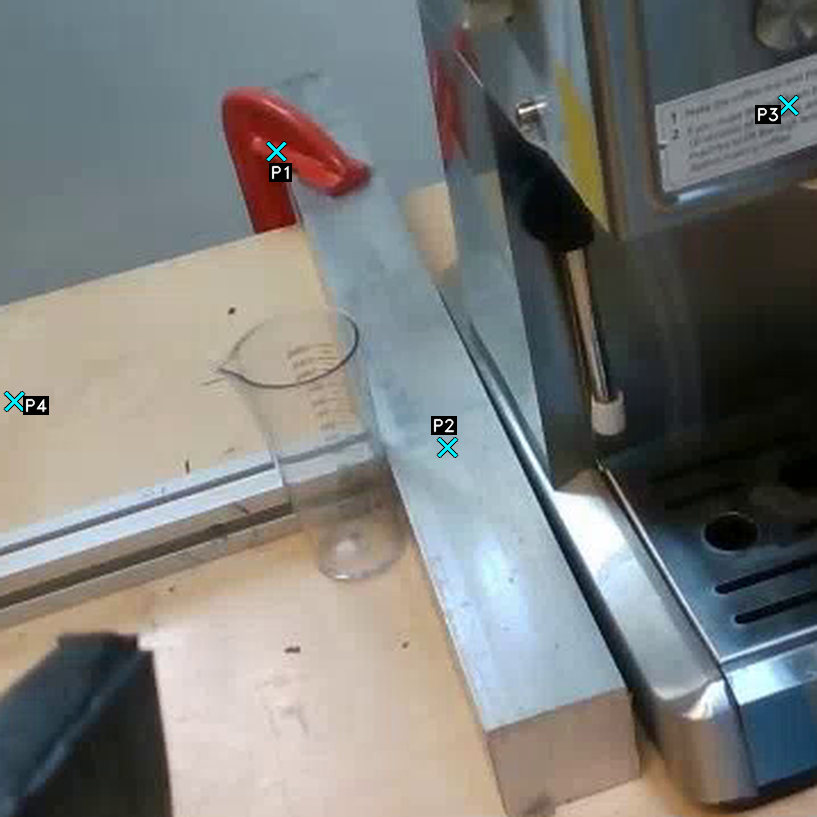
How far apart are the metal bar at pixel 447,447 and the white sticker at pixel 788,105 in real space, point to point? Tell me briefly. roughly 26.7 cm
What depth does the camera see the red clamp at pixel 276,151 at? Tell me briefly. About 81.0 cm.
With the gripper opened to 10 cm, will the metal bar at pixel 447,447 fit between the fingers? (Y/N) Y
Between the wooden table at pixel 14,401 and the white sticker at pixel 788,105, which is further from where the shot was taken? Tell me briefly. It's the wooden table.
